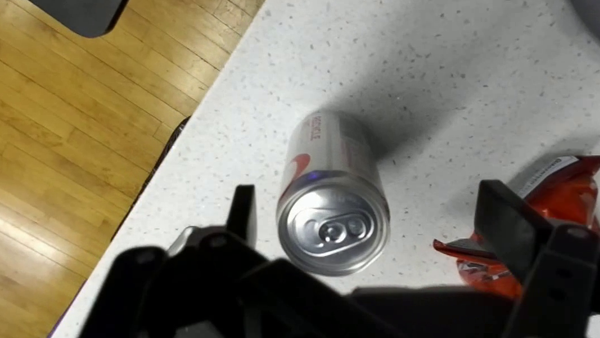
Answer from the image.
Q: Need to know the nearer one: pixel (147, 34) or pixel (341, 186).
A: Pixel (341, 186).
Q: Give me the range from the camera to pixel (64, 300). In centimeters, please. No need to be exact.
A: 157 cm.
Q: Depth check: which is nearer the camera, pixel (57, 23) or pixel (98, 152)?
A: Pixel (57, 23).
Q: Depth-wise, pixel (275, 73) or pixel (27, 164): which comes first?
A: Pixel (275, 73).
